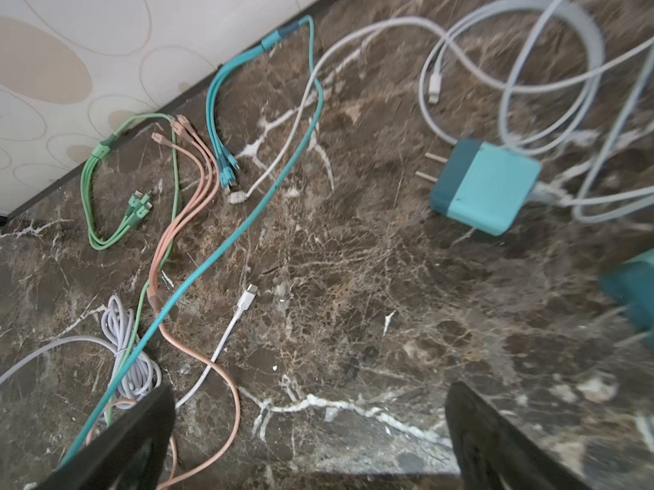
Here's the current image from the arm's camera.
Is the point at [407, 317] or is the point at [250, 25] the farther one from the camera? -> the point at [250, 25]
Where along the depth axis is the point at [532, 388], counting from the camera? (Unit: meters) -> about 0.164 metres
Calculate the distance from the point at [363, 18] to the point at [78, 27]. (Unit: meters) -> about 0.286 metres
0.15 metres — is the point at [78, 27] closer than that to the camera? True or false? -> false
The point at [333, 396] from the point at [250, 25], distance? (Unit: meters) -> about 0.355 metres
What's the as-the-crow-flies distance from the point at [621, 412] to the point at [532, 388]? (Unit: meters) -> about 0.036 metres
